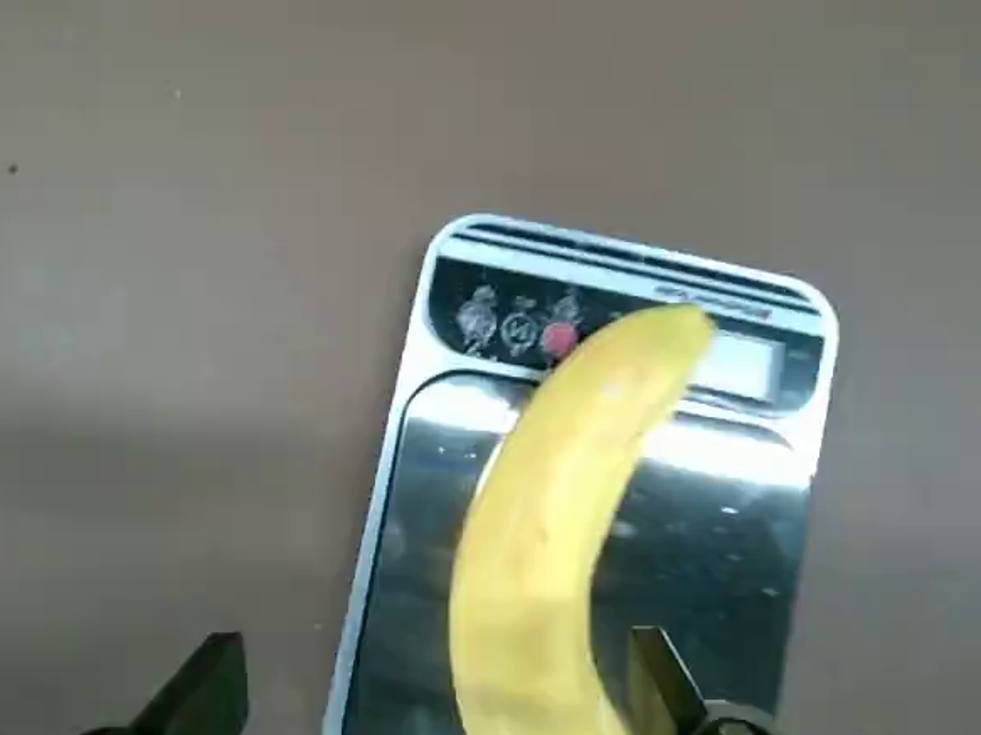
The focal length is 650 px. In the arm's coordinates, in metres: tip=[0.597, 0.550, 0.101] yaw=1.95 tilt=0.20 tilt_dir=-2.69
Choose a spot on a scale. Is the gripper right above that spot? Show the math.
Scale: at (441, 507)
Spot straight below the gripper: (451, 601)
Gap right in the image ≈ -0.005 m
Gap up in the image ≈ 0.026 m
Image right, in the arm's axes = (cos(yaw), sin(yaw)) = (cos(1.95), sin(1.95)) = (-0.370, 0.929)
Image up, in the arm's axes = (-sin(yaw), cos(yaw)) = (-0.929, -0.370)
Move = gap right × image right + gap up × image up = -0.005 × (-0.370, 0.929) + 0.026 × (-0.929, -0.370) = (-0.022, -0.014) m
Target = tip + move = (0.597, 0.550) + (-0.022, -0.014) = (0.575, 0.536) m
Distance to move = √((-0.022)² + (-0.014)²) = 0.026 m
Lined up (within 0.02 m)? 0.026 ≥ 0.02, so no
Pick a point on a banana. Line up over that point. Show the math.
Banana: at (551, 537)
Spot straight below the gripper: (451, 601)
Gap right in the image ≈ 0.029 m
Gap up in the image ≈ 0.019 m
Image right, in the arm's axes = (cos(yaw), sin(yaw)) = (cos(1.95), sin(1.95)) = (-0.370, 0.929)
Image up, in the arm's axes = (-sin(yaw), cos(yaw)) = (-0.929, -0.370)
Move = gap right × image right + gap up × image up = 0.029 × (-0.370, 0.929) + 0.019 × (-0.929, -0.370) = (-0.028, 0.020) m
Target = tip + move = (0.597, 0.550) + (-0.028, 0.020) = (0.569, 0.570) m
Distance to move = √((-0.028)² + 0.020²) = 0.034 m
Lined up before the move (within 0.02 m)? 0.034 ≥ 0.02, so no
